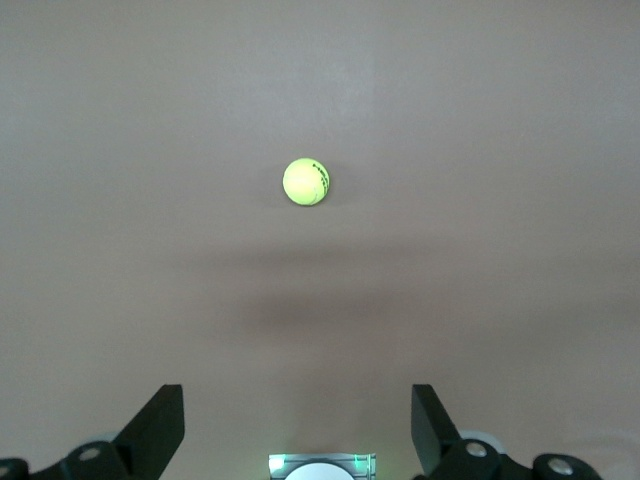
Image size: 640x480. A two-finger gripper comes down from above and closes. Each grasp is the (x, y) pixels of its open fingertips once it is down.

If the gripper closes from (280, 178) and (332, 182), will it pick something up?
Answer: Yes

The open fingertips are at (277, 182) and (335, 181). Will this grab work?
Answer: Yes

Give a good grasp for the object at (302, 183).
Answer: [[280, 166], [331, 196]]

